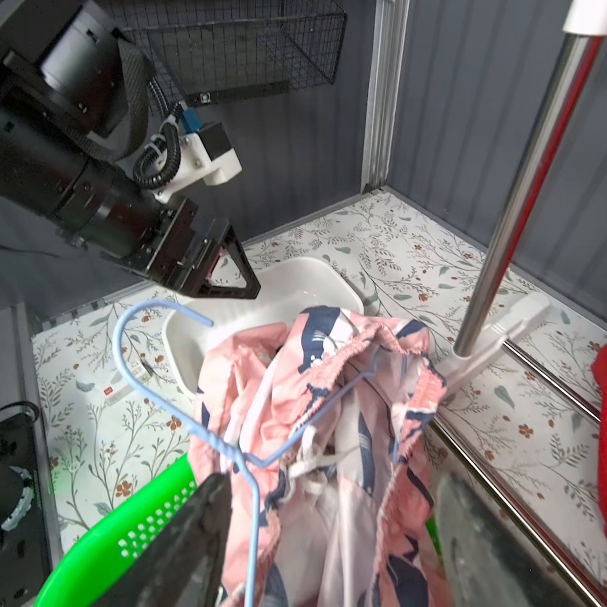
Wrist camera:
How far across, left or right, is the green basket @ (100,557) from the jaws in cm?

left by 17.5

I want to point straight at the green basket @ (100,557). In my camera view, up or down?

down

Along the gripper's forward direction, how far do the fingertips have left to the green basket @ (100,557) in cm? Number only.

8.0

